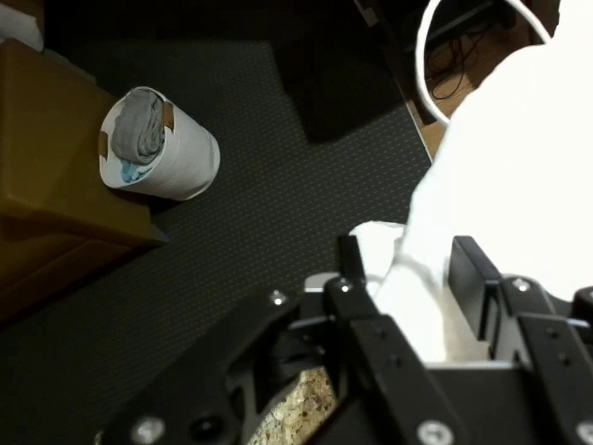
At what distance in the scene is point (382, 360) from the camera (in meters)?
0.088

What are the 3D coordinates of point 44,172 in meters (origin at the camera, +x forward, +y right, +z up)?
(1.632, -0.870, 0.174)

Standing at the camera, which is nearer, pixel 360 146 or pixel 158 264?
pixel 360 146

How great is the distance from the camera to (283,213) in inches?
71.31

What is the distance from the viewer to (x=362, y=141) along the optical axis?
5.622ft

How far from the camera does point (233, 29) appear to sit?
7.290 ft

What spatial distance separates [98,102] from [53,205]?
1.933 ft

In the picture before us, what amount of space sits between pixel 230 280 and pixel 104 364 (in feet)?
2.441

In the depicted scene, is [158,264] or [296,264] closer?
[296,264]

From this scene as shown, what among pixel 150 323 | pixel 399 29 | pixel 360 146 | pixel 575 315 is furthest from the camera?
pixel 150 323

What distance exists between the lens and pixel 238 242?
188.3 centimetres

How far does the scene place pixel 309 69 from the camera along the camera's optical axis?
6.320ft

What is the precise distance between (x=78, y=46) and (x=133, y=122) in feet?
4.665

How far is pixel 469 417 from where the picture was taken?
8.1cm

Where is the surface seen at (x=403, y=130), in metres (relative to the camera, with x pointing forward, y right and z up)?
(1.642, 0.394, 0.337)

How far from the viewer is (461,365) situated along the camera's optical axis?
0.313 feet

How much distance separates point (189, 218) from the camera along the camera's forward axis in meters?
2.054

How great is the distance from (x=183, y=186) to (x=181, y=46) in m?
0.887

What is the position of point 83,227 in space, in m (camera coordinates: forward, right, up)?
(1.763, -0.799, -0.017)

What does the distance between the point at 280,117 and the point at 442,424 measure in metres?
1.933

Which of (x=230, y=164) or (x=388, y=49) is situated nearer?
(x=388, y=49)

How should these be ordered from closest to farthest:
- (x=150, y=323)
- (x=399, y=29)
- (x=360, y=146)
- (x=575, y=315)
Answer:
(x=575, y=315) → (x=399, y=29) → (x=360, y=146) → (x=150, y=323)

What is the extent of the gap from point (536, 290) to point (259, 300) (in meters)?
0.076
